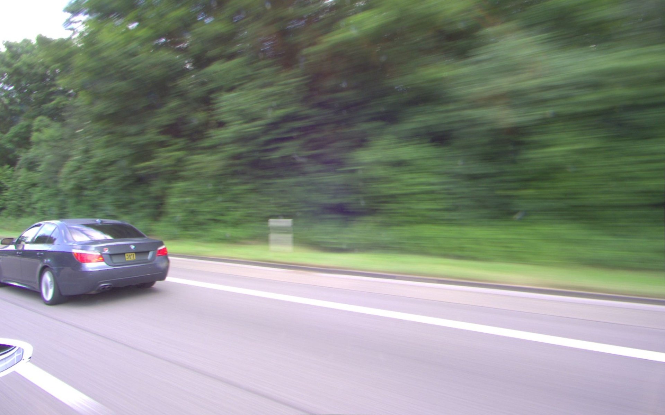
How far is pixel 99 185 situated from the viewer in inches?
903

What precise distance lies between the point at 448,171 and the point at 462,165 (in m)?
0.45

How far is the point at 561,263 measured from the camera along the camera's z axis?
8.05 m

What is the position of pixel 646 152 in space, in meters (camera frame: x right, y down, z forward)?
(7.40, -1.39, 8.01)

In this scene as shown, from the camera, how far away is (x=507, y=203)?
999 cm

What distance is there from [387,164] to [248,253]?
565cm

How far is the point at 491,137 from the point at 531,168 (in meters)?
1.45

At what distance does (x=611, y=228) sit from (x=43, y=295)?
12894mm

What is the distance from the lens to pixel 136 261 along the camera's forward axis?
540 centimetres

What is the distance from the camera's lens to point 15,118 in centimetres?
3998

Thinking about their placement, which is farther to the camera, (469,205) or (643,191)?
(469,205)

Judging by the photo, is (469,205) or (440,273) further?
(469,205)

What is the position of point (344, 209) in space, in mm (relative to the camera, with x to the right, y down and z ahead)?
(473, -169, 13768)

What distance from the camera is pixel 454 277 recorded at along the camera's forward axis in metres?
7.73

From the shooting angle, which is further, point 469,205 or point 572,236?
point 469,205

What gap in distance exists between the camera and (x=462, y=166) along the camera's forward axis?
10357mm

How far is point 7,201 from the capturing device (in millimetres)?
33646

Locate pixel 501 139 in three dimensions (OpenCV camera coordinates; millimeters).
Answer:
(5002, -2132, 10084)

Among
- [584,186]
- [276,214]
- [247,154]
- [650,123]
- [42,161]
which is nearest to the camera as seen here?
[650,123]

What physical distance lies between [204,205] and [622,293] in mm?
15670

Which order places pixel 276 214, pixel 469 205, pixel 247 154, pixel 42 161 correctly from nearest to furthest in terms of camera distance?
pixel 469 205, pixel 276 214, pixel 247 154, pixel 42 161

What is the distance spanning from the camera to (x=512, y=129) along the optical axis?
1004 cm

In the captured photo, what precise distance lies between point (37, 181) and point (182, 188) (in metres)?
22.0
